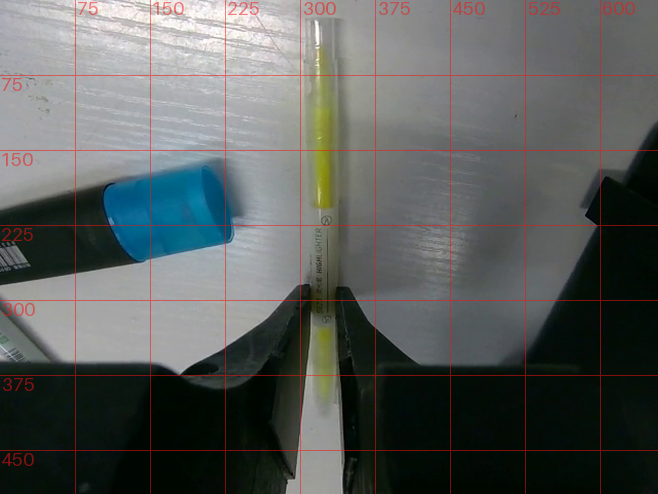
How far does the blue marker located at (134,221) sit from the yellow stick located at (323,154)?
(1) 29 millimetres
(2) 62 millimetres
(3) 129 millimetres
2

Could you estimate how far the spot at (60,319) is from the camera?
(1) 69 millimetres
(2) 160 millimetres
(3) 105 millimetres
2

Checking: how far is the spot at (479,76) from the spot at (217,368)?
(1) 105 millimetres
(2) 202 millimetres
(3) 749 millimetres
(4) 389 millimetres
1

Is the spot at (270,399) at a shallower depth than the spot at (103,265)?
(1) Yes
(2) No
1

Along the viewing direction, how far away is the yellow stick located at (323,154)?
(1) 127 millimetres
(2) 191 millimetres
1

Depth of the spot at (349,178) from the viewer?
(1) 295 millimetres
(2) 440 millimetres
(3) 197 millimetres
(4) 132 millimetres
4

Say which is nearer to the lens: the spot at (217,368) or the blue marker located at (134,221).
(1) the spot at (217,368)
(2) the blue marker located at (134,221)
1

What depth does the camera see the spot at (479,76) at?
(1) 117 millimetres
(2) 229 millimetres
1

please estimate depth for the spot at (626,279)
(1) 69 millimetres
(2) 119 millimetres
2

